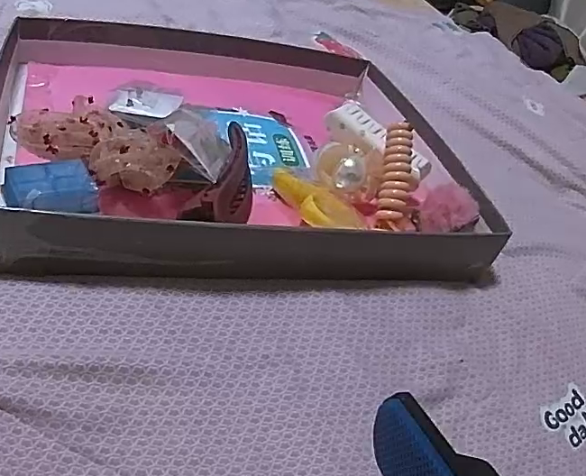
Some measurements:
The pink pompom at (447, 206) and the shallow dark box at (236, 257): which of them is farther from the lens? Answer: the pink pompom
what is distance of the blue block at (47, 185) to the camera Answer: 24.1 cm
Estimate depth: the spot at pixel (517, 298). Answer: 34.6 cm
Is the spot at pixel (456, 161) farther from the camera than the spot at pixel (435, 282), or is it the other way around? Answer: the spot at pixel (456, 161)
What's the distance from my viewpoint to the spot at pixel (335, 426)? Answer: 23.3 cm
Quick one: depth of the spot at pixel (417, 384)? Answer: 26.8 cm
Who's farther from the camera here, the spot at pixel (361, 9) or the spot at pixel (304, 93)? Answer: the spot at pixel (361, 9)
